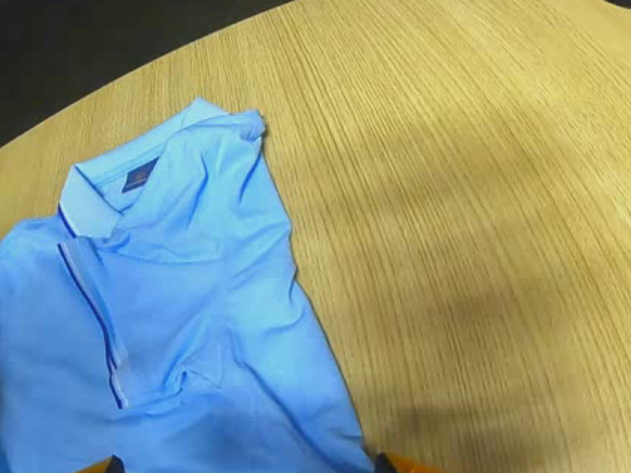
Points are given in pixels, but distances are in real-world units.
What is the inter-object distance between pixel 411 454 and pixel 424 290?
0.093 metres

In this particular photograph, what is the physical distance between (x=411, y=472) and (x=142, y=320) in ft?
0.686

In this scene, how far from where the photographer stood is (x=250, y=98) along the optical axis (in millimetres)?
379

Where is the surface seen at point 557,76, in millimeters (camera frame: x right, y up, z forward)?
(177, 129, 292)

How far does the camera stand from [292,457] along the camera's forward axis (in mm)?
204

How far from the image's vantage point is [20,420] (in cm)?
27.2

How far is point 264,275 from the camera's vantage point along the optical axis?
0.268 meters

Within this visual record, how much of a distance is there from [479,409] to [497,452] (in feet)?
0.082

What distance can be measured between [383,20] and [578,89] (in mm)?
190

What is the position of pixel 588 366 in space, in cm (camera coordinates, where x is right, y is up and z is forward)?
(13.2, -6.6, 19.2)

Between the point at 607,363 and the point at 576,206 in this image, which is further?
the point at 576,206

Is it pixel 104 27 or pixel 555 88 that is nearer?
pixel 555 88

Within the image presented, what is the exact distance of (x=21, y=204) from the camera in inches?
16.53

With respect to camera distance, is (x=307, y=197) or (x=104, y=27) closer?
(x=307, y=197)

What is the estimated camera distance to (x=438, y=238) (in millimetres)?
255

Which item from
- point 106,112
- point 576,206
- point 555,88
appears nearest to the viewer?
point 576,206

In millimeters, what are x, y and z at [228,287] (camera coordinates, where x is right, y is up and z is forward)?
(-50, -34, 271)

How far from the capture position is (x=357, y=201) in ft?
0.942

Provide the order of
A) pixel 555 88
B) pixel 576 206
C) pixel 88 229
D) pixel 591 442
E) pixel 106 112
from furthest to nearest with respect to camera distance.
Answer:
pixel 106 112 > pixel 88 229 > pixel 555 88 > pixel 576 206 > pixel 591 442

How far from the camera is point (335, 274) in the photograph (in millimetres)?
264

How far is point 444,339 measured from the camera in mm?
223

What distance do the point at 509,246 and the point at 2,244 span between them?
16.38 inches

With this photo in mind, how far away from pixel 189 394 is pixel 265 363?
0.162 feet
